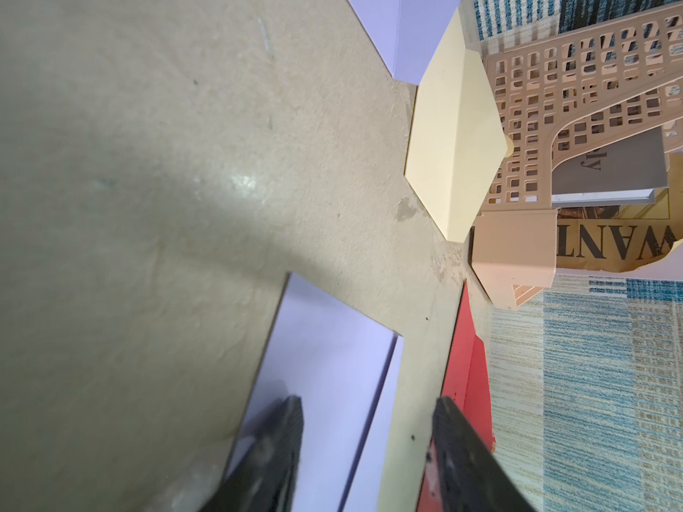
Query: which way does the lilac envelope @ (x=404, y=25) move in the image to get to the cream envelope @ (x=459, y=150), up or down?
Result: down
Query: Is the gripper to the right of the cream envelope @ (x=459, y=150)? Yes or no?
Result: no
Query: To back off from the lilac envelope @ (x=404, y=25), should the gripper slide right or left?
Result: left
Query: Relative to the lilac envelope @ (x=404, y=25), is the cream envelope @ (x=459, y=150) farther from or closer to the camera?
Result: farther
